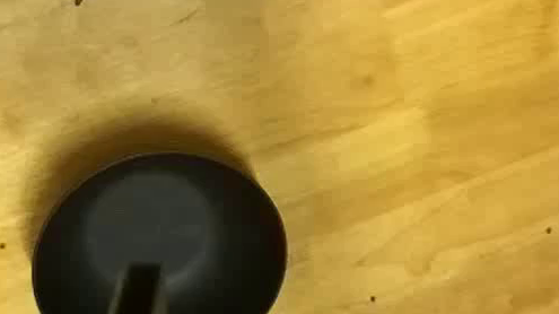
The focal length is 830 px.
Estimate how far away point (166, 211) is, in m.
0.60
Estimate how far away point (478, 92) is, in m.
0.61
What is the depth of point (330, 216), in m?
0.63
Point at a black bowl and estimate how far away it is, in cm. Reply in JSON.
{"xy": [174, 210], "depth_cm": 60.0}
